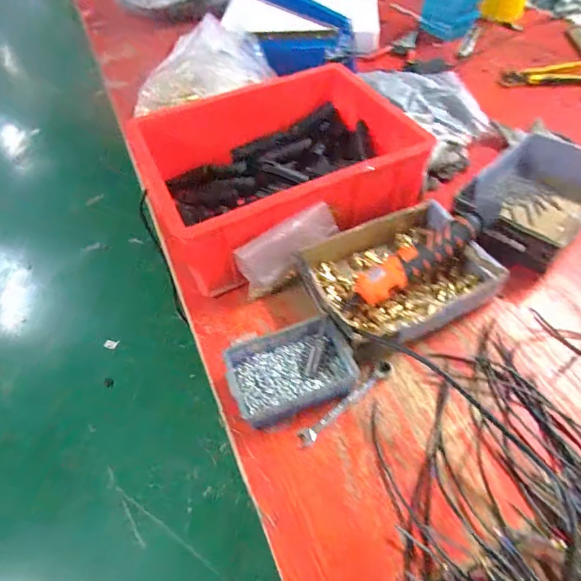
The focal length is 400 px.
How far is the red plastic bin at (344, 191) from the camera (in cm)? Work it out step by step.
Opposite edges: (166, 242), (432, 136)
Real size across the line of sight ≈ 48.4 cm
Apparent size = sqrt((432 - 166)^2 + (242 - 136)^2) = 286 px
Distance = focal length * real size / apparent size = 400 * 48.4 / 286 = 67.7 cm
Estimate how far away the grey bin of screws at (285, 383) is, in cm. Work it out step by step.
Opposite edges: (230, 393), (350, 348)
Real size across the line of sight ≈ 16.0 cm
Apparent size = sqrt((350 - 230)^2 + (393 - 348)^2) = 128 px
Distance = focal length * real size / apparent size = 400 * 16.0 / 128 = 50.0 cm
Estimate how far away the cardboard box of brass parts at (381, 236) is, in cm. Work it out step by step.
Opposite edges: (326, 311), (475, 243)
Real size across the line of sight ≈ 23.5 cm
Apparent size = sqrt((475 - 326)^2 + (311 - 243)^2) = 164 px
Distance = focal length * real size / apparent size = 400 * 23.5 / 164 = 57.3 cm
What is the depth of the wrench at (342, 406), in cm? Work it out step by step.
Opposite edges: (301, 443), (391, 363)
Real size across the line of sight ≈ 14.8 cm
Apparent size = sqrt((391 - 301)^2 + (443 - 363)^2) = 120 px
Distance = focal length * real size / apparent size = 400 * 14.8 / 120 = 49.3 cm
